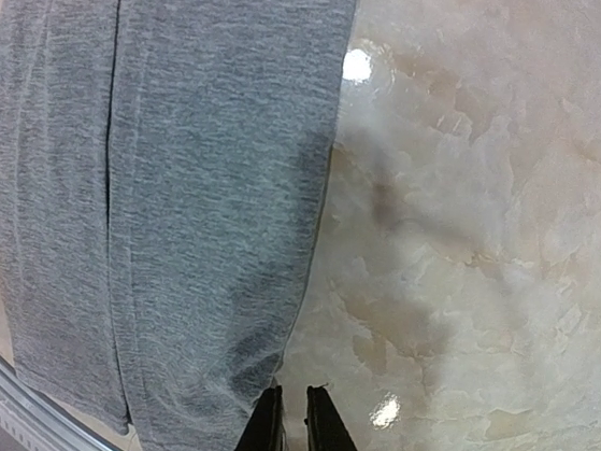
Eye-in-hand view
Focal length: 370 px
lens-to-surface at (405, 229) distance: 15.9 cm
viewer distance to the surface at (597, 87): 12.7 cm
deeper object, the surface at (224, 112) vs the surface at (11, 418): the surface at (11, 418)
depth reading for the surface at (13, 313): 21.4 cm
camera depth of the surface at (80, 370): 21.6 cm
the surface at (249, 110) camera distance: 15.3 cm
